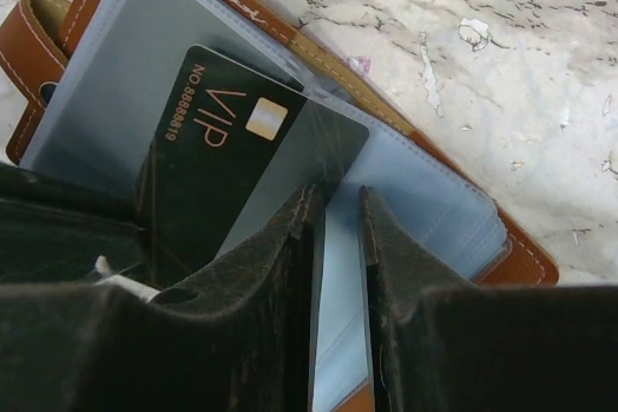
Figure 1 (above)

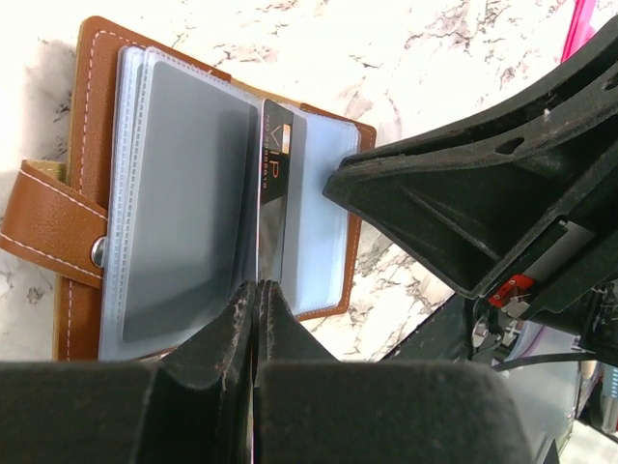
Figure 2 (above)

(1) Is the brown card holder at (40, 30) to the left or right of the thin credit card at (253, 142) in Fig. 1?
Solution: left
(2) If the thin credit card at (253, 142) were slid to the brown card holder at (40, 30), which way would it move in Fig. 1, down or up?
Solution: up
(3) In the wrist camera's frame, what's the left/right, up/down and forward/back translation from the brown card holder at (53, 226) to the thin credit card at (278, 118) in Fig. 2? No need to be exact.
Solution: 0.06 meters right / 0.04 meters up / 0.05 meters forward
